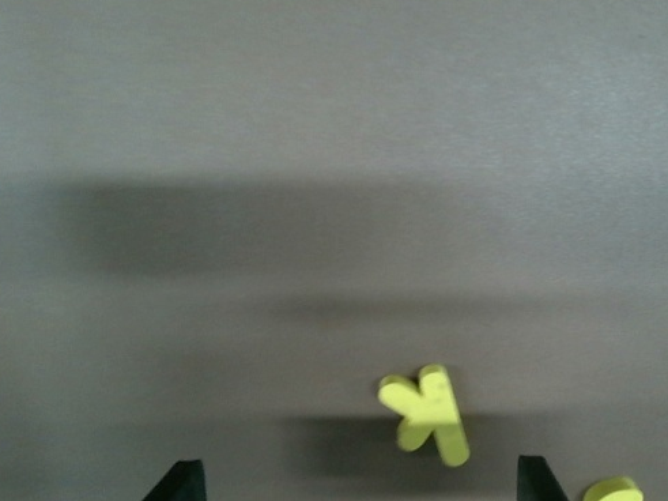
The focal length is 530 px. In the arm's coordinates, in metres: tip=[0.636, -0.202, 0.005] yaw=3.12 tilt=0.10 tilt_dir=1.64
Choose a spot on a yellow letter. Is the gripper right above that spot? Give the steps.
Yellow letter: at (427, 406)
Going straight down, the gripper lands at: (366, 447)
Gap right in the image ≈ 0.021 m
Gap up in the image ≈ 0.015 m
Image right, in the arm's axes = (cos(yaw), sin(yaw)) = (cos(3.12), sin(3.12)) = (-1.000, 0.022)
Image up, in the arm's axes = (-sin(yaw), cos(yaw)) = (-0.022, -1.000)
Move = gap right × image right + gap up × image up = 0.021 × (-1.000, 0.022) + 0.015 × (-0.022, -1.000) = (-0.021, -0.015) m
Goal = tip + move = (0.636, -0.202) + (-0.021, -0.015) = (0.615, -0.217) m
Length of the move = √((-0.021)² + (-0.015)²) = 0.026 m
Lined up (within 0.02 m)? 0.026 ≥ 0.02, so no
